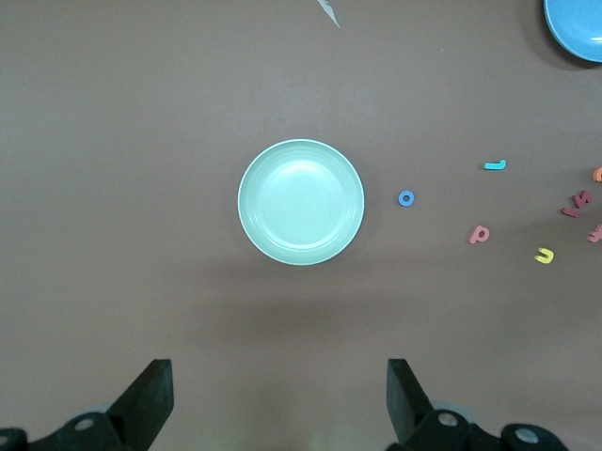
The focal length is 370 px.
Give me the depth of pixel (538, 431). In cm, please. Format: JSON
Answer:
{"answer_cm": 9.6}
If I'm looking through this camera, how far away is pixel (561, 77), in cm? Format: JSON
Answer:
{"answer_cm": 56.1}
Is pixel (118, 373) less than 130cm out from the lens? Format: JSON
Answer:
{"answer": true}
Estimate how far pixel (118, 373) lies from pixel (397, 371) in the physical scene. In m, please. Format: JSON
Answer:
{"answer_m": 0.650}
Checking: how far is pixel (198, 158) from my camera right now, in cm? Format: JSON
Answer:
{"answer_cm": 58.0}
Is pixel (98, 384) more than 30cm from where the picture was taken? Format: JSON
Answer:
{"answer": true}
